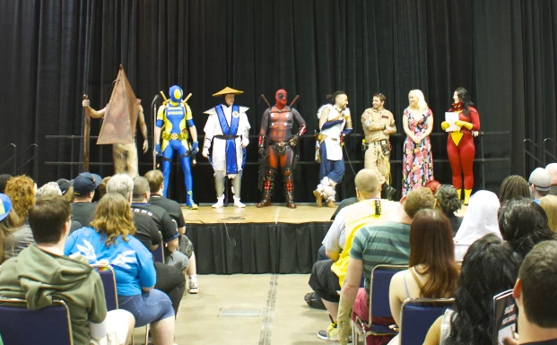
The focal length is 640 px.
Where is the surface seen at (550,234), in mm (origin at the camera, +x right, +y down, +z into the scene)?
(929, 211, 2173)

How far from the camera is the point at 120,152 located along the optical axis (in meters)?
7.84

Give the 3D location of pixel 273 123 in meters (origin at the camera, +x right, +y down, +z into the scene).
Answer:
(-0.07, -0.62, 7.96)

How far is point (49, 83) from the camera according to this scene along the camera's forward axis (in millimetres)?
9038

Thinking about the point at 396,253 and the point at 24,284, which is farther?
the point at 396,253

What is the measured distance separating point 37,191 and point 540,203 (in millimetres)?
2893

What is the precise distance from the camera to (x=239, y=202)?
7995 mm

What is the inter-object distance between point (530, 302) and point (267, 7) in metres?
8.29

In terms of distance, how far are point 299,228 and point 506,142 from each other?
12.3 feet

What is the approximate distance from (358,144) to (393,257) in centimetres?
609

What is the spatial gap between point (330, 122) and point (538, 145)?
307 centimetres

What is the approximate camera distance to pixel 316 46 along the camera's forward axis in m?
9.07

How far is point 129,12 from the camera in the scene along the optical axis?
29.9ft

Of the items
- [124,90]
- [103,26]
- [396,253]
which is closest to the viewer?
[396,253]

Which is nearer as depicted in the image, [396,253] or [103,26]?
[396,253]

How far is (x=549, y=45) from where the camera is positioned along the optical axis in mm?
8765

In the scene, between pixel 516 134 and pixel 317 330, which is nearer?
pixel 317 330

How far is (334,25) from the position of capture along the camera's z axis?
9.05 meters

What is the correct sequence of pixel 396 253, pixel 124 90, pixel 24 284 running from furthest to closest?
pixel 124 90 → pixel 396 253 → pixel 24 284

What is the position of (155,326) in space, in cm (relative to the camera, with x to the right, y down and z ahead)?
(-61, 77, 319)

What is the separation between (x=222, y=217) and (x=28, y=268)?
4493 mm

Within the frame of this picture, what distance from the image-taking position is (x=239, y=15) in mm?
9104

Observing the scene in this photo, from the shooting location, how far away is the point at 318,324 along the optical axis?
4413mm
